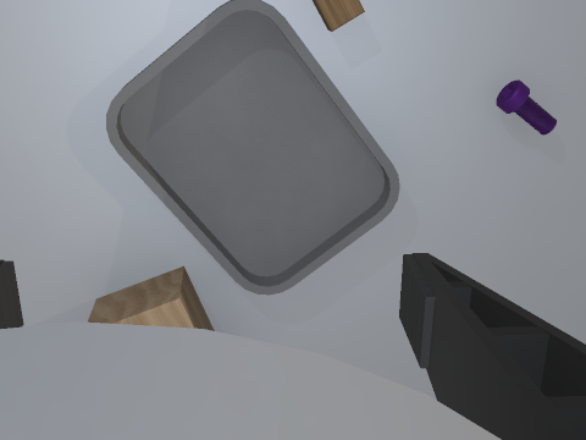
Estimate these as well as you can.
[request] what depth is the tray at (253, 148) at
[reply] Approximately 311 millimetres.
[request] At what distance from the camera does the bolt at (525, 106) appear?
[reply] Approximately 309 millimetres.
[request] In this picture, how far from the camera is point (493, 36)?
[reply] Approximately 307 millimetres.
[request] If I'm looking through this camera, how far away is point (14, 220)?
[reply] Approximately 314 millimetres.
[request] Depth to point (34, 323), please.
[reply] Approximately 334 millimetres.
